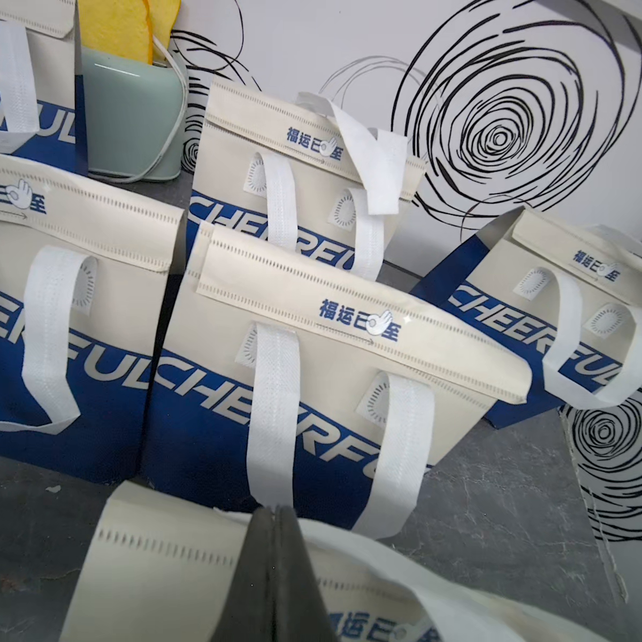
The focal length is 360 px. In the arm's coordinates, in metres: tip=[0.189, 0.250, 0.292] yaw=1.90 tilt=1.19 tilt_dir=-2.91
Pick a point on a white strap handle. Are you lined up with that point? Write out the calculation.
White strap handle: at (60, 266)
Where the gripper would land if lowered vertically: (195, 611)
Error right in the image ≈ -0.103 m
Error up in the image ≈ 0.116 m
Image right, in the arm's axes = (cos(yaw), sin(yaw)) = (cos(1.90), sin(1.90)) = (-0.323, 0.946)
Image up, in the arm's axes = (-sin(yaw), cos(yaw)) = (-0.946, -0.323)
Move = error right * image right + error up * image up = -0.103 * (-0.323, 0.946) + 0.116 * (-0.946, -0.323) = (-0.076, -0.135) m
New position = tip + move = (0.189, 0.250) + (-0.076, -0.135) = (0.113, 0.115) m
Distance to move = sqrt((-0.076)^2 + (-0.135)^2) = 0.155 m
Lined up (within 0.02 m)? 0.155 >= 0.02, so no
